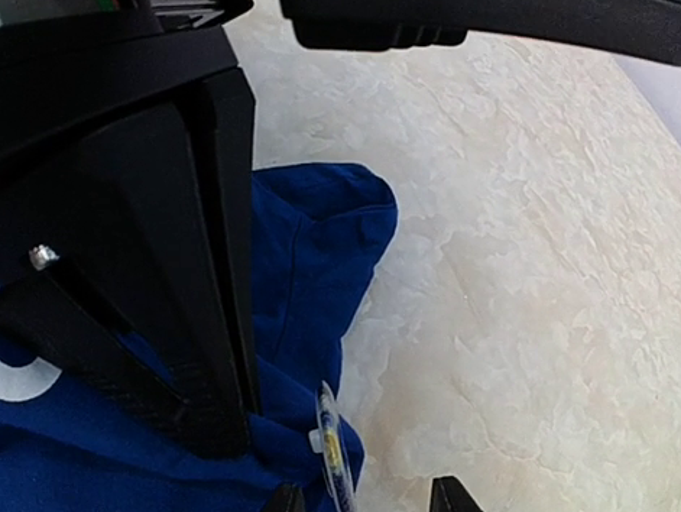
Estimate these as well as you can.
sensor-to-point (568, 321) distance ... 11.1 inches.
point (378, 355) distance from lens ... 9.1 inches.
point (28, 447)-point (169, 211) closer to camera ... Point (169, 211).
